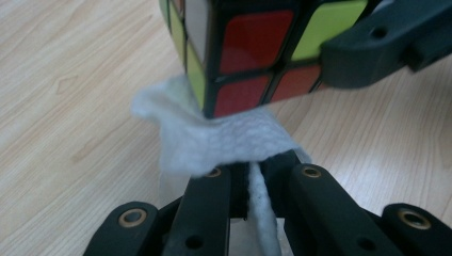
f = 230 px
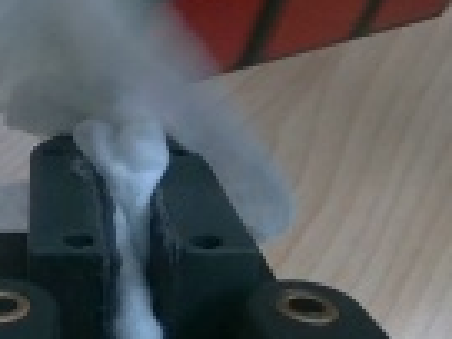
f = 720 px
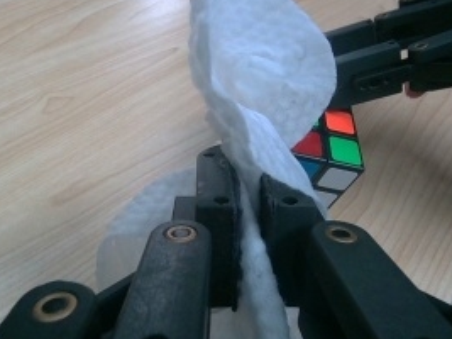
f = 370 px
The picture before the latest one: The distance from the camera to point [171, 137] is 10 cm.
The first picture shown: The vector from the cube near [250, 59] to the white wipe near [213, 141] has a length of 4 cm.
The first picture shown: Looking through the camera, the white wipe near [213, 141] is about 9 cm away.
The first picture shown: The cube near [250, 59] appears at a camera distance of 5 cm.
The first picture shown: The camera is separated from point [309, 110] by 19 cm.
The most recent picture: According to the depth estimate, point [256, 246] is 9 cm from the camera.
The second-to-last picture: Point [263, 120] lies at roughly 23 cm from the camera.
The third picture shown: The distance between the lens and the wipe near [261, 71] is 13 cm.
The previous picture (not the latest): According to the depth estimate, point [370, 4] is 10 cm from the camera.
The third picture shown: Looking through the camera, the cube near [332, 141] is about 17 cm away.
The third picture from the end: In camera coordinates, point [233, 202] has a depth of 8 cm.
